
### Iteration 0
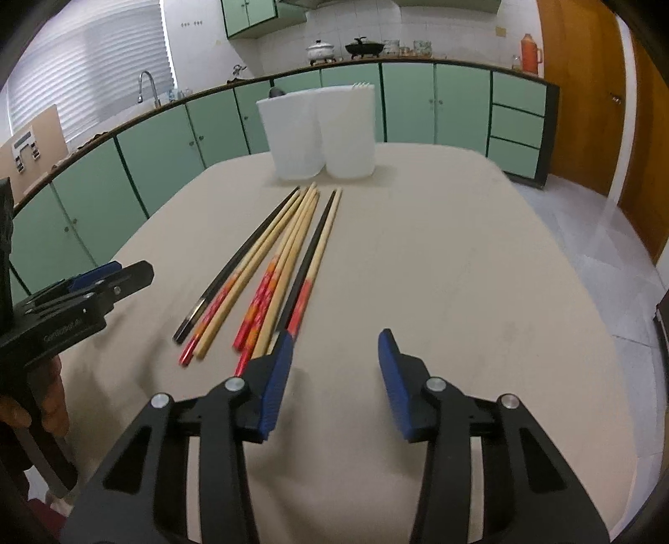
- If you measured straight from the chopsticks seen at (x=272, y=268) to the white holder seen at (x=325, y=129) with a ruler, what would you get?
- ~19.6 cm

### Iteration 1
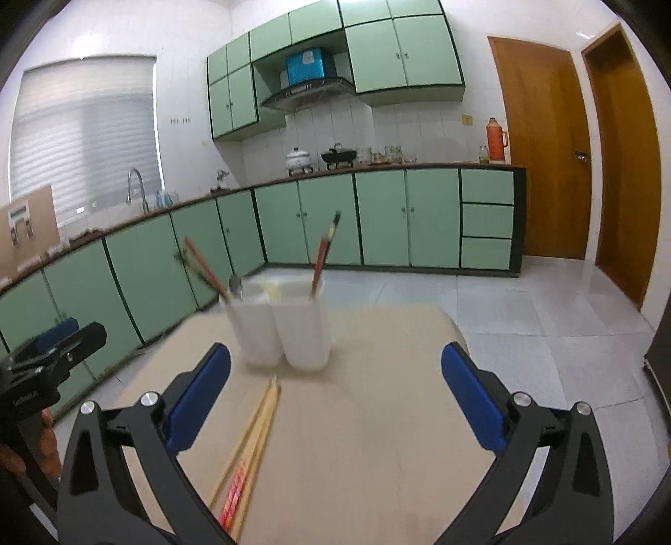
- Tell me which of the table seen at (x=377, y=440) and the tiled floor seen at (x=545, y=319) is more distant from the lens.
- My answer is the tiled floor.

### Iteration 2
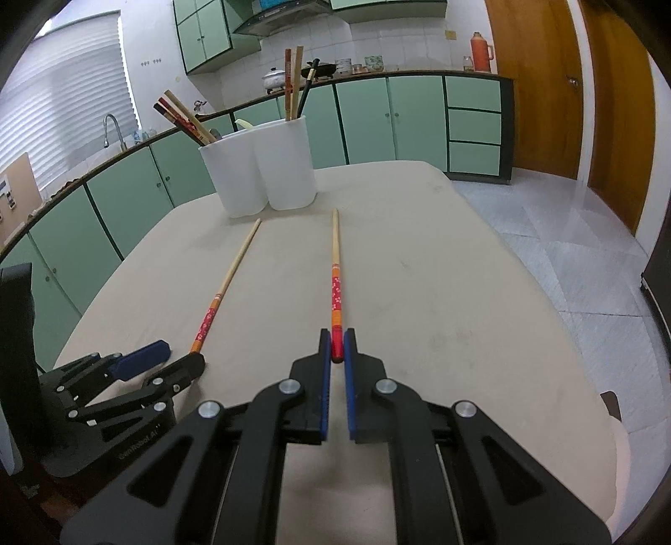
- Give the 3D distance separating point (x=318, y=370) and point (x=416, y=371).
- It's about 8.1 cm.
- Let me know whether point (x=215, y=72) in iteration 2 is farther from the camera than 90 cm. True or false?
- True

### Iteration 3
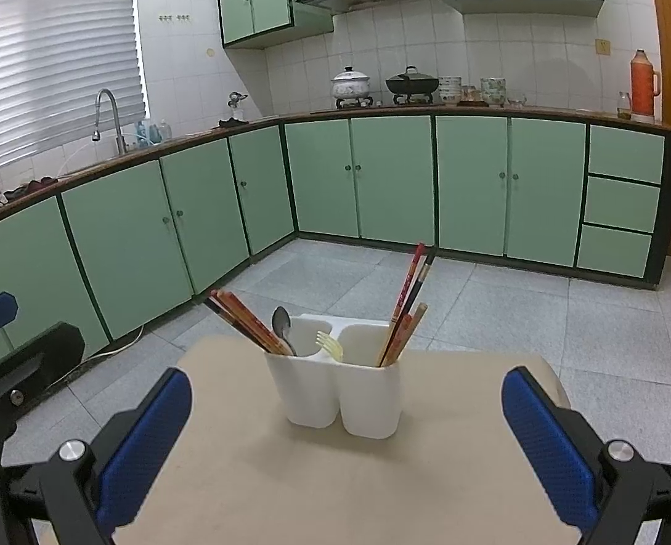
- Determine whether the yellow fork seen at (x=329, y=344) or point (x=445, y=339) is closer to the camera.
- The yellow fork seen at (x=329, y=344) is the nearer one.
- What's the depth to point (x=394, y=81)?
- That's 183.5 cm.
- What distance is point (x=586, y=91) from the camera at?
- 154.8 cm.
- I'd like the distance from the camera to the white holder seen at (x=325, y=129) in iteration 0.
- 28.1 cm.
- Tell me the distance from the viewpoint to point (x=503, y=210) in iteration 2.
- Roughly 119.8 cm.
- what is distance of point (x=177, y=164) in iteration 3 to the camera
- That's 157.0 cm.
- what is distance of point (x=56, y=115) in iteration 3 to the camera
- I'd say 143.0 cm.
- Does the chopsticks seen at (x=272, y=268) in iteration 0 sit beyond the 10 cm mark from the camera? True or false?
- True
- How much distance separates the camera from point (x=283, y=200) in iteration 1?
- 201.2 cm from the camera.
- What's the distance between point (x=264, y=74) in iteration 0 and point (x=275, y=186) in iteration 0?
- Around 276.6 cm, point to point.
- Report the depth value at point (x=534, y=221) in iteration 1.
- Roughly 171.0 cm.
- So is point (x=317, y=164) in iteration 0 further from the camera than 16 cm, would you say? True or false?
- True
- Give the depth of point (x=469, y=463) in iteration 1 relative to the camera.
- About 18.3 cm.
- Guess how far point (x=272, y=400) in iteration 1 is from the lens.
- Looks like 30.7 cm.
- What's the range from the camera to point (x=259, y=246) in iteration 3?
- About 214.8 cm.
